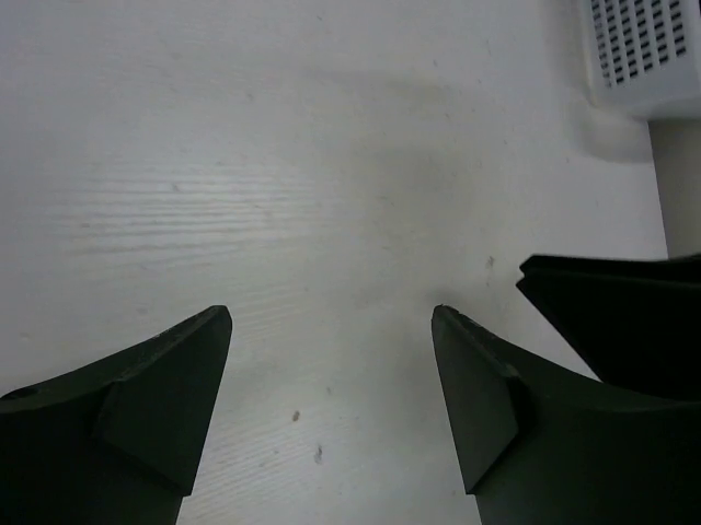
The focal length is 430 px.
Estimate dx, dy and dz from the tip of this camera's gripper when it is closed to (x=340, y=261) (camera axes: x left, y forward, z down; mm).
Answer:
(-3, 113, -21)

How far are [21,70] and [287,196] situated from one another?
13.0cm

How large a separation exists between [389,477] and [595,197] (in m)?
0.376

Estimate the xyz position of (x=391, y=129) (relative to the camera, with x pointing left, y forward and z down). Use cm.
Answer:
(-3.4, 29.5, -9.6)

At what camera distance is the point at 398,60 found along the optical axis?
0.304m

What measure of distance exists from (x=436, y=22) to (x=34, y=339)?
1.108ft

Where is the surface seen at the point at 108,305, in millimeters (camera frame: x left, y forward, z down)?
(104, 189, 16)

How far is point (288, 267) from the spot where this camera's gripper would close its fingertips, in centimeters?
9.7

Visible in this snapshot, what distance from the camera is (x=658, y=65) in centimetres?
40.3

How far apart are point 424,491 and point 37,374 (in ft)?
0.786

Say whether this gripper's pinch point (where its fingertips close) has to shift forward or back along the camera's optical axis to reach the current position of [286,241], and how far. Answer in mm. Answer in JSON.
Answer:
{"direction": "forward", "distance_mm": 92}

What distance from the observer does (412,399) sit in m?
0.288

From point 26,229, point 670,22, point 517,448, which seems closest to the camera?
point 517,448

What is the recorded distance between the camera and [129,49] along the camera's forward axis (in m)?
0.201

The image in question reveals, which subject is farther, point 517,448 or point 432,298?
point 432,298

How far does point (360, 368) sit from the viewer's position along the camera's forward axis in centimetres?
26.5

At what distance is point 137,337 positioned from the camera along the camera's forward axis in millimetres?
194

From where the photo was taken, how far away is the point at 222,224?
221 millimetres

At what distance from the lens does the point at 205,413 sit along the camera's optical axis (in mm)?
126

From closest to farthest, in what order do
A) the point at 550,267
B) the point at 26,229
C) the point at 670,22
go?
1. the point at 26,229
2. the point at 550,267
3. the point at 670,22

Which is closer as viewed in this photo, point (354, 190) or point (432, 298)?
point (354, 190)

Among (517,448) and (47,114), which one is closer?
(517,448)

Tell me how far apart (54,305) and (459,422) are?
166mm

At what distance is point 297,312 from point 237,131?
4.10 inches

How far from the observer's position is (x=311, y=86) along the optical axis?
0.259 metres

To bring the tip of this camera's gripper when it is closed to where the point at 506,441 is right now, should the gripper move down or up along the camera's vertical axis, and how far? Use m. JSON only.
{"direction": "down", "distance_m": 0.018}

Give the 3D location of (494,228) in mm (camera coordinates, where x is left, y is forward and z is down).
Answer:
(-126, 353, -34)
